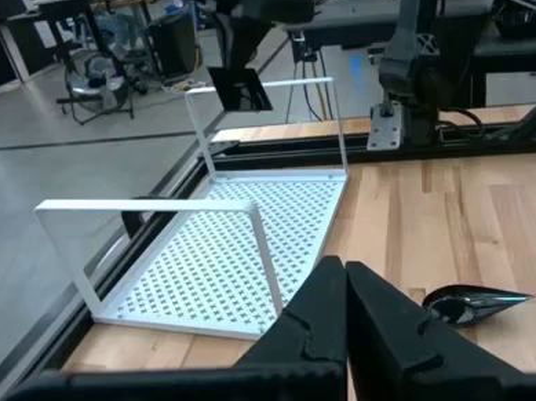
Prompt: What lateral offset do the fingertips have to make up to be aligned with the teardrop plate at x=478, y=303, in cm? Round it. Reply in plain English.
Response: Roughly 14cm to the right.

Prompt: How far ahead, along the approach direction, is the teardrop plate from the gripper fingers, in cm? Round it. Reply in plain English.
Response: Approx. 25cm.

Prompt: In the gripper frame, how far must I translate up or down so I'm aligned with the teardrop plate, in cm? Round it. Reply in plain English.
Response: Moving 17cm down aligns it.

